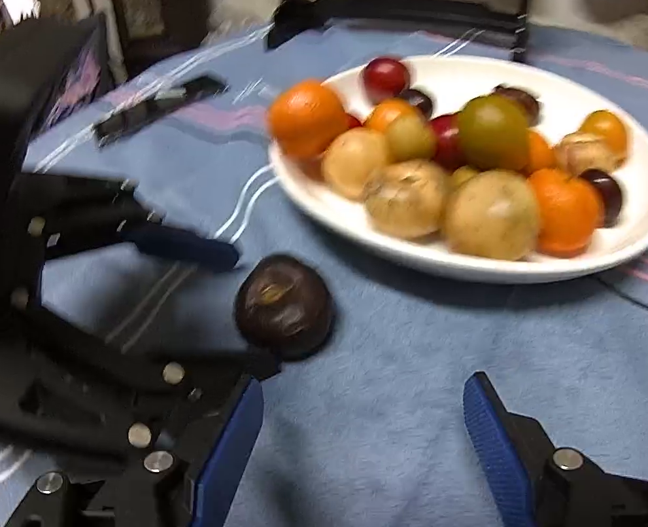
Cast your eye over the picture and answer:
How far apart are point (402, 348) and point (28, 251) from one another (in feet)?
0.507

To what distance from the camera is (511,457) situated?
0.244 ft

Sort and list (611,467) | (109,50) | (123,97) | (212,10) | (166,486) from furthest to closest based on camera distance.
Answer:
(109,50), (212,10), (123,97), (611,467), (166,486)

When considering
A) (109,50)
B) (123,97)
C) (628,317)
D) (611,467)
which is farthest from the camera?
(109,50)

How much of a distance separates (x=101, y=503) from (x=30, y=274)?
8.8 centimetres

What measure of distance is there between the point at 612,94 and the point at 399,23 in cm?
33.6

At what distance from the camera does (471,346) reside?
0.507 ft

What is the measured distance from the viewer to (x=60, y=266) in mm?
236

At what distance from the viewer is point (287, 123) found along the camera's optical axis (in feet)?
0.677

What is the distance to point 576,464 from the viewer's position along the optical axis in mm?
64

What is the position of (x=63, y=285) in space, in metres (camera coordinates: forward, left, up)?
(0.221, 0.169, -0.012)

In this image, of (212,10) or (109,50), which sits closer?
(212,10)

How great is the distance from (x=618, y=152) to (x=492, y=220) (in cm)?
14.7

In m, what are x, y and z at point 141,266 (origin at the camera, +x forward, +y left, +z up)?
(0.223, 0.109, -0.001)

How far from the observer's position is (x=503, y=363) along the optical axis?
0.146m

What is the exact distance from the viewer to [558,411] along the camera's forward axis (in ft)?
0.415

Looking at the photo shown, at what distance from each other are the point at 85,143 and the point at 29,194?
30.4 cm

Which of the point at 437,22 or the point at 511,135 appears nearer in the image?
the point at 511,135

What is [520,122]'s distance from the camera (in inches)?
6.64

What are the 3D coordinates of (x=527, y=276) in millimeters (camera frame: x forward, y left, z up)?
(142, -78, -5)

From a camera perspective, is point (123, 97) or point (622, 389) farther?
point (123, 97)

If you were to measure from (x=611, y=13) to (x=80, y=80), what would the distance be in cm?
223.8

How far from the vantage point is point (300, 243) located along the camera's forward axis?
0.211 m
